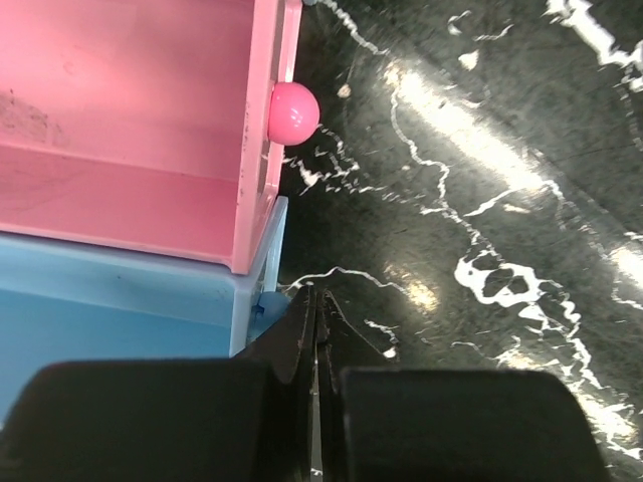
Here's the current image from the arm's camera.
Which one is more distant from the lens: the spot at pixel x=43, y=427 or the spot at pixel x=72, y=126?
the spot at pixel x=72, y=126
Say the depth of the spot at pixel x=508, y=351. (in inches)
about 7.7 inches
the spot at pixel x=182, y=429 or the spot at pixel x=168, y=23 nearer to camera
the spot at pixel x=182, y=429
Depth to the spot at pixel x=329, y=203, please. (in inches)
about 6.7 inches
How much distance separates the camera from the spot at pixel x=409, y=143? (in inches)
about 6.3 inches
I need the actual distance from the spot at pixel x=409, y=143 to the spot at pixel x=43, y=427, not the on-screen one. (in inches)
about 6.0 inches
